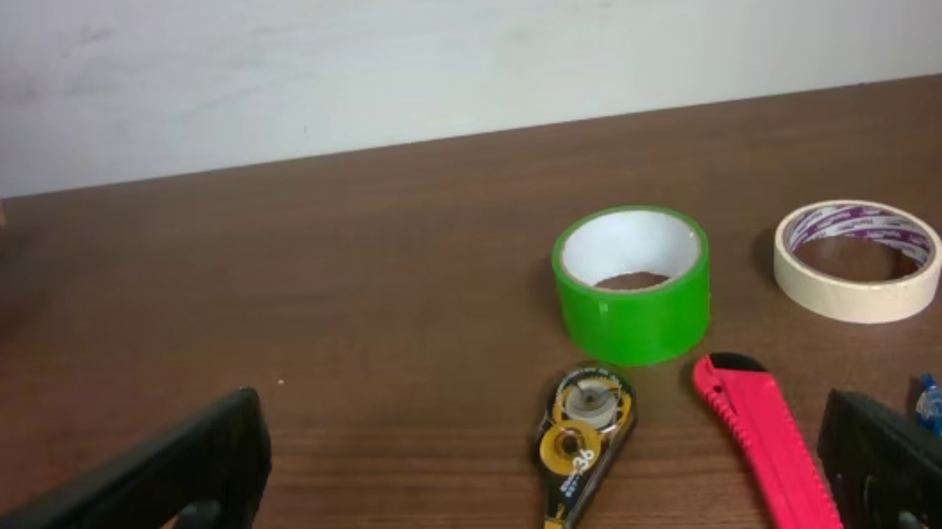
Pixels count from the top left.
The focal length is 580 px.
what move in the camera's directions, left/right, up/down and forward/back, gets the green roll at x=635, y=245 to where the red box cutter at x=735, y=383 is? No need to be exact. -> 35 millimetres right, 61 millimetres down and 96 millimetres back
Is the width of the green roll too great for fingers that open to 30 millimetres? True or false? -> true
